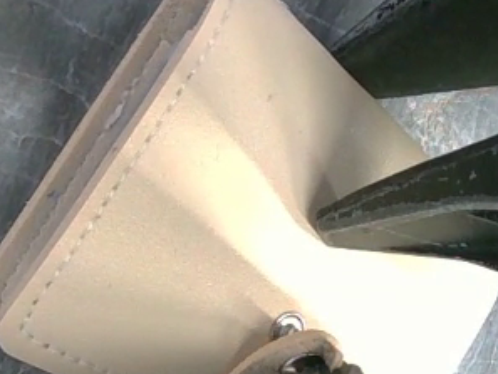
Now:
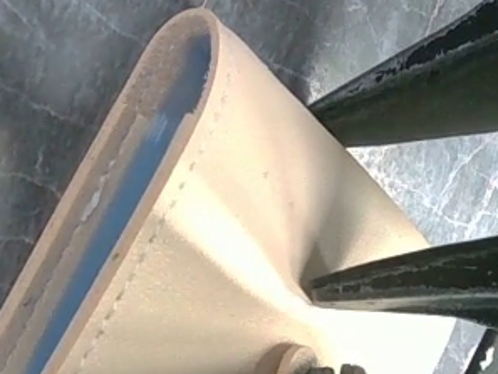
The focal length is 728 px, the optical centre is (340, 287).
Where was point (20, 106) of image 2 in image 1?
[54, 20]
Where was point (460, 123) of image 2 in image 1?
[481, 67]
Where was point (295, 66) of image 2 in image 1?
[328, 17]
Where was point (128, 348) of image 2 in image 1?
[126, 233]
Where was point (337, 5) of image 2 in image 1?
out of view
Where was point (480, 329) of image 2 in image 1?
out of view
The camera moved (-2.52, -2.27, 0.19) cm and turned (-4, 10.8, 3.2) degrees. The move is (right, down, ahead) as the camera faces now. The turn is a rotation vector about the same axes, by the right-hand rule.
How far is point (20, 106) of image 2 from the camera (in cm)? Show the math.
In image 1: (54, 20)
Lens distortion: small
Corrected for the turn = (54, 20) rotated by (4, -10.8, -3.2) degrees = (-150, -48)
Parallax in x = -150 - 20 = -170 px
Pixels from centre = -150 - 340 = -490 px
Depth = (focal length * move right - pixels from centre * move ahead) / parallax = (728 * (-2.52) - (-490) * 0.19) / (-170) = (-1834.56 - (-93.1)) / (-170) = -1741.46 / (-170) = 10.2 cm
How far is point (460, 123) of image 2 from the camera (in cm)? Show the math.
In image 1: (481, 67)
Lens distortion: small
Corrected for the turn = (481, 67) rotated by (4, -10.8, -3.2) degrees = (330, 11)
Parallax in x = 330 - 460 = -130 px
Pixels from centre = 330 - 340 = -10 px
Depth = (focal length * move right - pixels from centre * move ahead) / parallax = (728 * (-2.52) - (-10) * 0.19) / (-130) = (-1834.56 - (-1.9)) / (-130) = -1832.66 / (-130) = 14.1 cm
